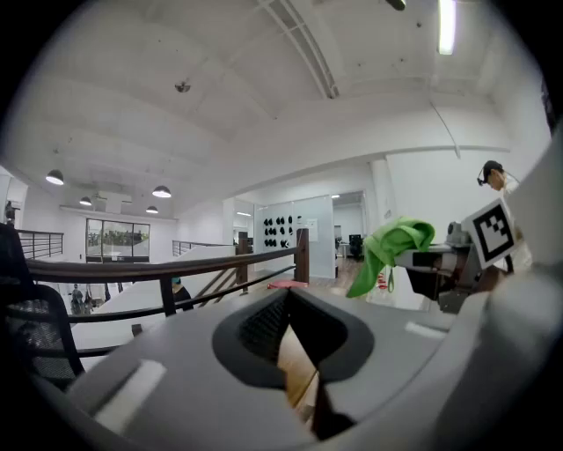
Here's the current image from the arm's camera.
Which one is more distant from the lens: the cloth at (391, 246) or the spot at (299, 144)?
Answer:
the spot at (299, 144)
Which one is more distant from the lens: the spot at (332, 229) or the spot at (285, 157)?
Answer:
the spot at (332, 229)
Which one is more distant from the lens: the spot at (289, 211) or the spot at (325, 283)?
Answer:
the spot at (289, 211)
What depth does the camera see the spot at (325, 284) at? Roughly is fine.
Answer:
about 3.0 m
In this photo, does the spot at (358, 191) lie less than 2 m from the point the shot was taken from?
Answer:
nope
